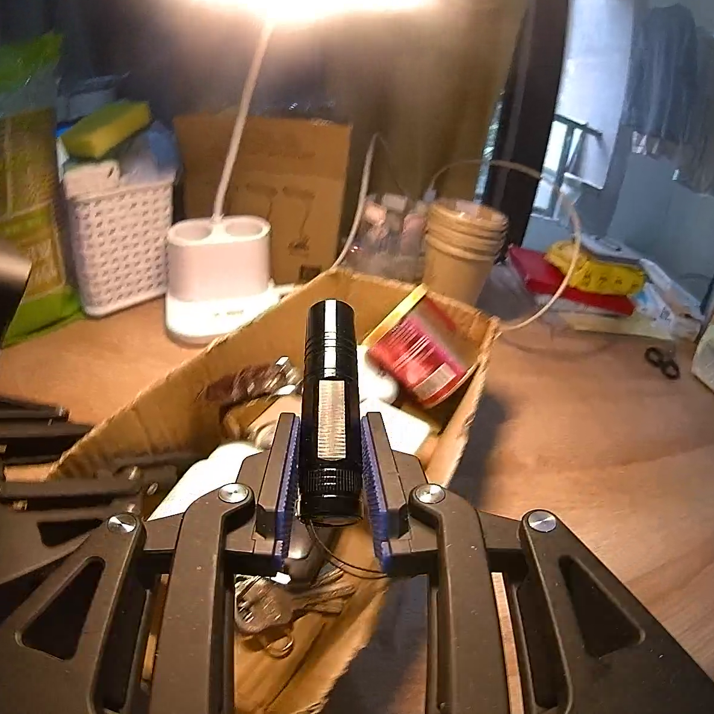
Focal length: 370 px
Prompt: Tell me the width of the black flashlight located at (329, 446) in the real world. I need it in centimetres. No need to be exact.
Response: 2 centimetres

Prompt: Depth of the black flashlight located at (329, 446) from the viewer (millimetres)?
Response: 107 millimetres

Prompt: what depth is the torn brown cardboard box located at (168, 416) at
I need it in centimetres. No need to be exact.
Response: 17 centimetres

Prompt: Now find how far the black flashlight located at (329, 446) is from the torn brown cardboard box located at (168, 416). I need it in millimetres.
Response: 97 millimetres

